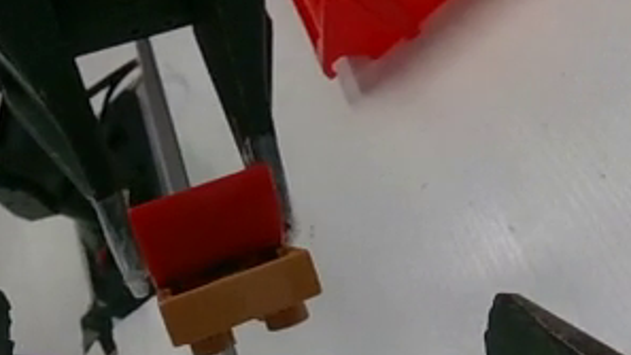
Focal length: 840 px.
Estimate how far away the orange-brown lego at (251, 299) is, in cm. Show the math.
True size: about 3.1 cm
Opposite edges: (169, 329), (317, 276)
Size in pixels = sqrt((317 - 169)^2 + (329 - 276)^2) = 157 px
Depth = focal length * true size / size in pixels = 840 * 3.1 / 157 = 16.6 cm
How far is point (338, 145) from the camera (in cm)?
54.5
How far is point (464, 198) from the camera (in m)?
0.467
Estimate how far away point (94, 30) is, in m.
0.235
